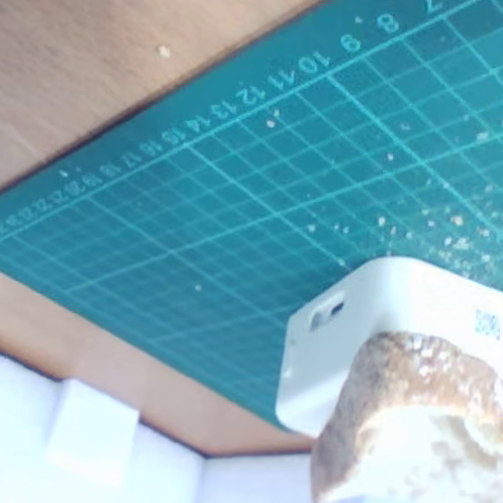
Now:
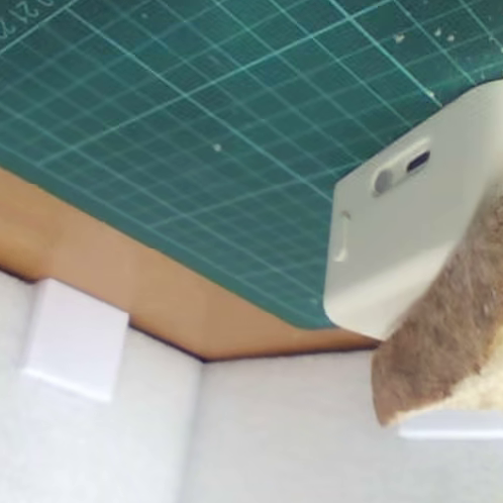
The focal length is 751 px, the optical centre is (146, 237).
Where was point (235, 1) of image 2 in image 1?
[200, 200]
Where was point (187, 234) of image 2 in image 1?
[182, 348]
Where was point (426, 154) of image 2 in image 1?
[342, 303]
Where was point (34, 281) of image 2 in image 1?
[60, 380]
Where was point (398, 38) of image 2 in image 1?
[311, 228]
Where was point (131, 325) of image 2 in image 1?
[141, 421]
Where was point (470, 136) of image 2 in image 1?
[363, 296]
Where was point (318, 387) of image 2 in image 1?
[300, 482]
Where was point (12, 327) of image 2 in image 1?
[40, 418]
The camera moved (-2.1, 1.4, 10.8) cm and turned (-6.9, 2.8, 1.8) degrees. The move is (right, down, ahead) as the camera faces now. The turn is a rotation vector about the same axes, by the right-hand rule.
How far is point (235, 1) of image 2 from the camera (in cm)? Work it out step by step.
In image 1: (200, 200)
Lens distortion: small
Corrected for the turn = (200, 200) rotated by (6.9, -2.8, -1.8) degrees = (161, 107)
Parallax in y = 107 − 1 = 106 px
Pixels from centre = 107 − 237 = -130 px
Depth = (focal length × move down − pixels from centre × move ahead) ÷ parallax = (751 × 1.4 − (-130) × 10.8) ÷ 106 = (1051.4 − (-1404)) ÷ 106 = 2455.4 ÷ 106 = 23.2 cm
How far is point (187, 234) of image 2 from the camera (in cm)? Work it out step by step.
In image 1: (182, 348)
Lens distortion: small
Corrected for the turn = (182, 348) rotated by (6.9, -2.8, -1.8) degrees = (147, 256)
Parallax in x = 147 − 187 = -40 px
Pixels from centre = 147 − 146 = 1 px
Depth = (focal length × move right − pixels from centre × move ahead) ÷ parallax = (751 × (-2.1) − 1 × 10.8) ÷ (-40) = (-1577.1 − 10.8) ÷ (-40) = -1587.9 ÷ (-40) = 39.7 cm
